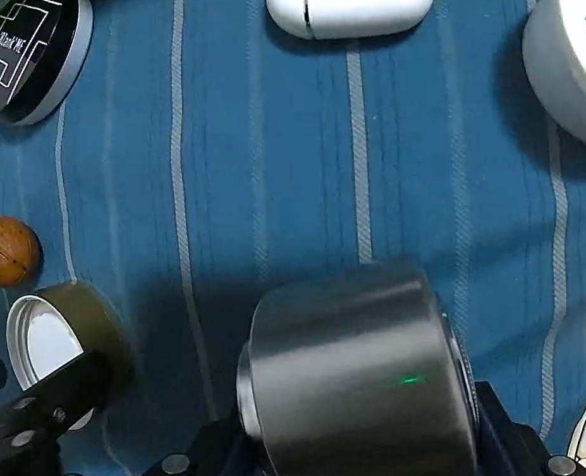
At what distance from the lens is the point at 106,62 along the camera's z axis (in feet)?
0.46

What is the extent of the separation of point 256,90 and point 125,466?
0.18m

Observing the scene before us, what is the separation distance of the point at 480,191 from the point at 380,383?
71 mm

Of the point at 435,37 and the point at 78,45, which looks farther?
the point at 78,45

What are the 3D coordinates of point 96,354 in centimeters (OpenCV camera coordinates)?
(-8.1, 4.3, 13.7)

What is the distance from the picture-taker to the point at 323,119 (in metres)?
0.12

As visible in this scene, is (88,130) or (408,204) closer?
(408,204)

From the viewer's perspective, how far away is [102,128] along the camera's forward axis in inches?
5.68

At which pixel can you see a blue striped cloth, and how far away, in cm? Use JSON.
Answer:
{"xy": [306, 161], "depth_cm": 12.4}

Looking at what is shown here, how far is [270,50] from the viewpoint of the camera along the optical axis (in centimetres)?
12.4

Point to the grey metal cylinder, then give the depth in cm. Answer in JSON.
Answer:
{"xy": [358, 389], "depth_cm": 7.4}

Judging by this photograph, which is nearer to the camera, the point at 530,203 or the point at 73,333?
the point at 530,203

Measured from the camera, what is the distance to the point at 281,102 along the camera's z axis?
0.409ft

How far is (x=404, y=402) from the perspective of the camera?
2.79 inches

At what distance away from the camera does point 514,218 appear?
0.11 m

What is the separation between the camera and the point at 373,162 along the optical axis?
0.12 m

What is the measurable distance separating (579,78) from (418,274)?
6.8cm

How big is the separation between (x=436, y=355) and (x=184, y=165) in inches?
4.16

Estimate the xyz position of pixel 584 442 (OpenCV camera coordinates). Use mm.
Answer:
(112, 79, 105)
